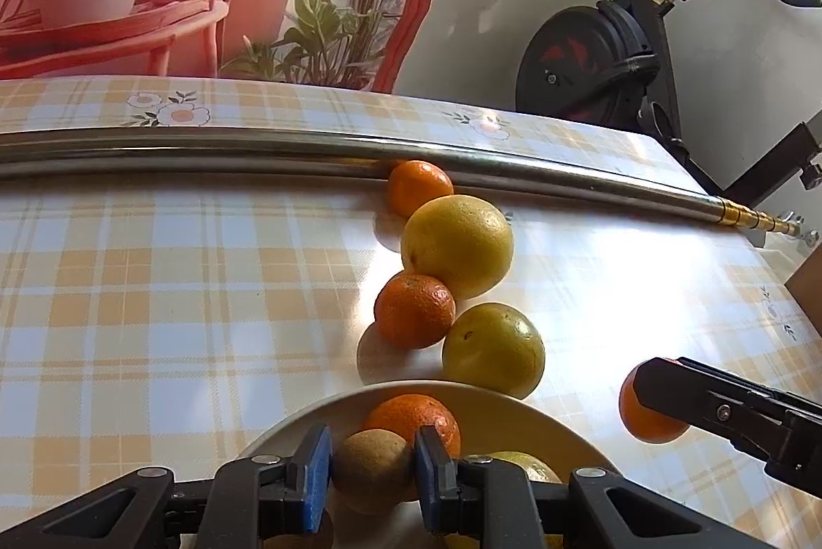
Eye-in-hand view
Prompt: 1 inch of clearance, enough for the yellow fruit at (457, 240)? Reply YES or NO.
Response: NO

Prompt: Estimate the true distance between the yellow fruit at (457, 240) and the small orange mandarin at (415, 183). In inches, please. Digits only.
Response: 2.8

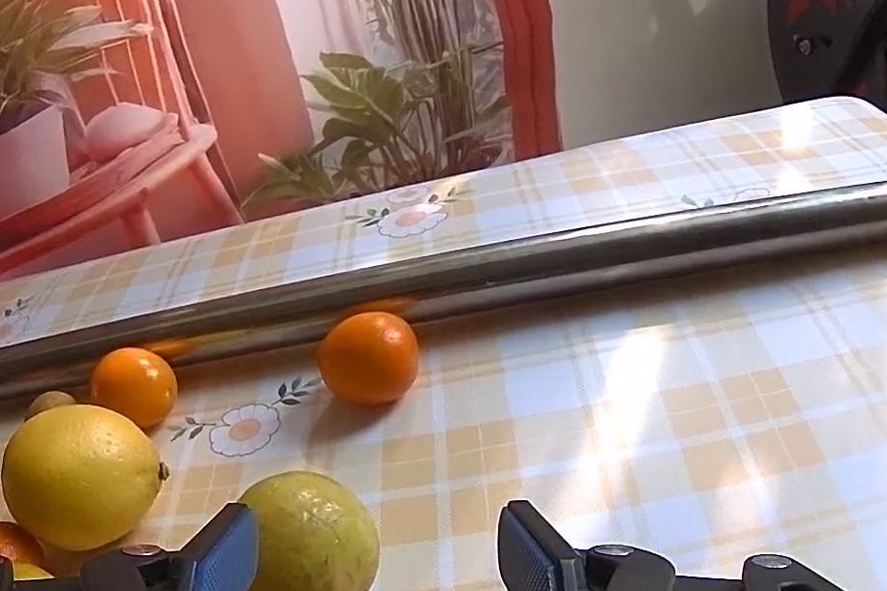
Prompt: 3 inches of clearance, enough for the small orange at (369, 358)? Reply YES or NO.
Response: YES

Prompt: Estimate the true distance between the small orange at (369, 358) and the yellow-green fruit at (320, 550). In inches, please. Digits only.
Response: 3.8

